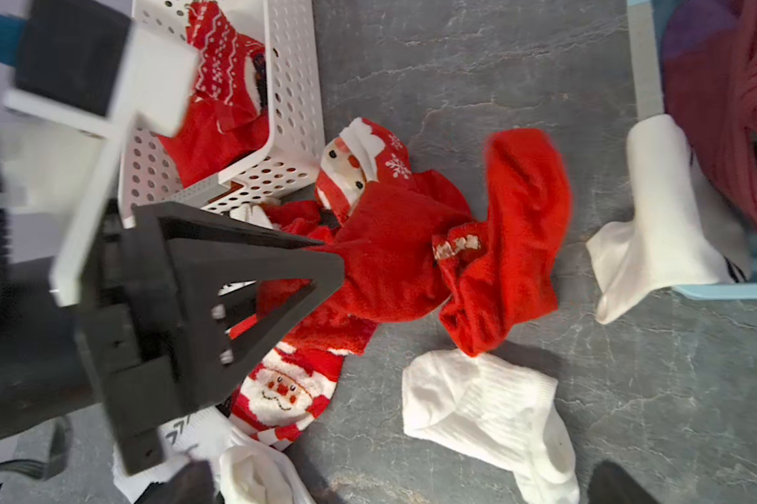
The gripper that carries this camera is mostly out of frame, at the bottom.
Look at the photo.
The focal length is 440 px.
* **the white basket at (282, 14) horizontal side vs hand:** left
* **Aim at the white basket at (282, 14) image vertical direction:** up
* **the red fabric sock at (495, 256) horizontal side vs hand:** right
